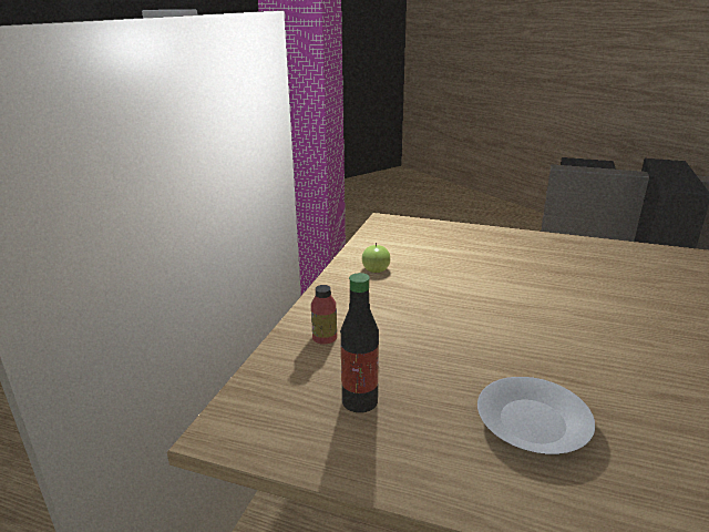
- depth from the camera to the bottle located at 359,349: 32.4 inches
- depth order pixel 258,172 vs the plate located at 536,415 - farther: Pixel 258,172
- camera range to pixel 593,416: 32.9 inches
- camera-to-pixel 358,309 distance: 31.9 inches
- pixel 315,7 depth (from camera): 88.5 inches
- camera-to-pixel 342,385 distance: 34.5 inches
